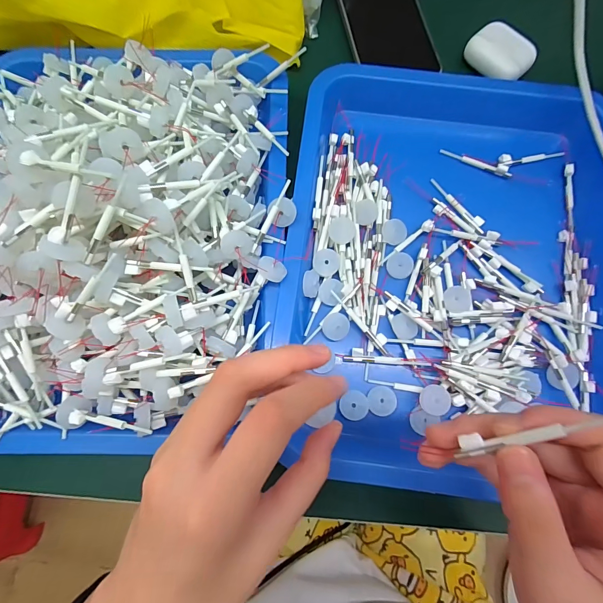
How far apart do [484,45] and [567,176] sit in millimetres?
143

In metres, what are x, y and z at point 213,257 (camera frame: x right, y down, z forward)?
(-0.061, -0.030, 0.240)

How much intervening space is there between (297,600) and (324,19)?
0.588m

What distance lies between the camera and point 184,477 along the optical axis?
0.417 ft

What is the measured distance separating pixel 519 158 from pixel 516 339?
16.2 cm

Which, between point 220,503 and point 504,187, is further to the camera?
point 504,187

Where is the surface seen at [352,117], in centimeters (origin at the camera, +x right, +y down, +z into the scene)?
(4.6, -16.6, 31.3)

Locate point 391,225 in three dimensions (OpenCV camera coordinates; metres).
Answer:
(0.075, -0.063, 0.288)

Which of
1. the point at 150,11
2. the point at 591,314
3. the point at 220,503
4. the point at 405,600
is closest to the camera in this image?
the point at 220,503

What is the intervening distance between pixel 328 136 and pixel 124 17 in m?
0.194

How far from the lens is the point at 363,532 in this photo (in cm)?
42.6

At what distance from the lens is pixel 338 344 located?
10.82 inches

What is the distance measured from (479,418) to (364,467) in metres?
0.112

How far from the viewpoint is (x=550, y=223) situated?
0.970 feet

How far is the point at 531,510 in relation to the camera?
0.137 m

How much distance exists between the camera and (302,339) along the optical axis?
271 mm

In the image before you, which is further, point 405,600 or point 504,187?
point 405,600

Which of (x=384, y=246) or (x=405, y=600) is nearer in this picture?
(x=384, y=246)

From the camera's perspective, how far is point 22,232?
19.7 cm

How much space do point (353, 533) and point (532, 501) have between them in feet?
1.177

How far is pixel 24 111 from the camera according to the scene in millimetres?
260

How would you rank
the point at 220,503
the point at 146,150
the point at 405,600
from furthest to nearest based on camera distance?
the point at 405,600 > the point at 146,150 > the point at 220,503

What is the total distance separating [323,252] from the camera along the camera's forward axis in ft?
0.910
